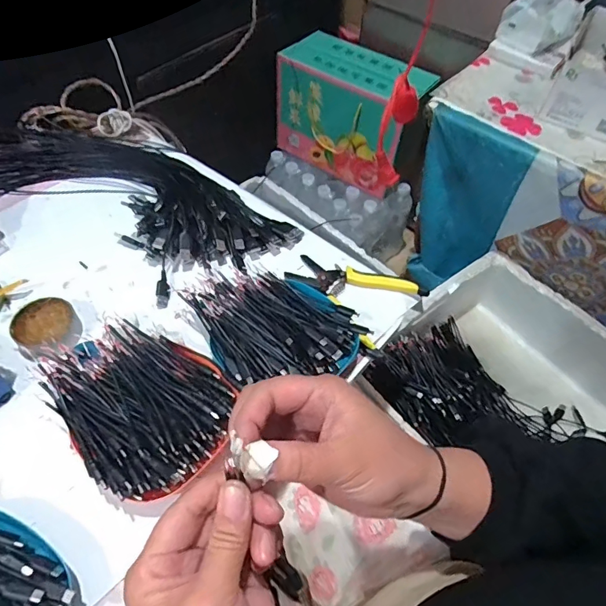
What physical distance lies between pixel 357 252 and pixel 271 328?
1.754 ft

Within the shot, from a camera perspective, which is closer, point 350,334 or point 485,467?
point 485,467

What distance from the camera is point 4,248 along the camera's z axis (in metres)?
0.568

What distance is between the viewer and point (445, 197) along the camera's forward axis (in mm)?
861

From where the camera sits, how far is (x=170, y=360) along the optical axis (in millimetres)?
447

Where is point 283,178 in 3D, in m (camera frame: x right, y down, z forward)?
(-0.049, -0.313, 1.128)

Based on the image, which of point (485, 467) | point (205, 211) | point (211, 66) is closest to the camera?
point (485, 467)

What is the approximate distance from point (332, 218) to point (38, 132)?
0.619m

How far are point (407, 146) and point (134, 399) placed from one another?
845 millimetres

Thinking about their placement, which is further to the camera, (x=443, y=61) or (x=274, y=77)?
(x=274, y=77)

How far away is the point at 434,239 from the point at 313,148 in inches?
14.63

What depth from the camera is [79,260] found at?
22.18 inches

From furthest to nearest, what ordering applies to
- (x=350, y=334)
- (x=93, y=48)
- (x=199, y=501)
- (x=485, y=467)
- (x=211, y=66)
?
(x=211, y=66) → (x=93, y=48) → (x=350, y=334) → (x=485, y=467) → (x=199, y=501)

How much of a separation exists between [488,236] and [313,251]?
442mm

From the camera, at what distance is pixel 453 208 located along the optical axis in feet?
2.833

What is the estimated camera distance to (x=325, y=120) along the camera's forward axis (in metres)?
1.003

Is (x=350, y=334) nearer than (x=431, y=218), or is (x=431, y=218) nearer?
(x=350, y=334)

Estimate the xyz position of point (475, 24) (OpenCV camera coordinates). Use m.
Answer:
(0.329, -0.530, 0.854)

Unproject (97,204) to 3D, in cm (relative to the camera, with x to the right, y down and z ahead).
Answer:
(-28.4, -13.6, 61.9)

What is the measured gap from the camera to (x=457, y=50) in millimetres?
894

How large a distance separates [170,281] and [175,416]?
0.671 feet

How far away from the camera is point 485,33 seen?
2.788 ft

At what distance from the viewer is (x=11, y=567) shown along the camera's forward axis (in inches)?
13.34
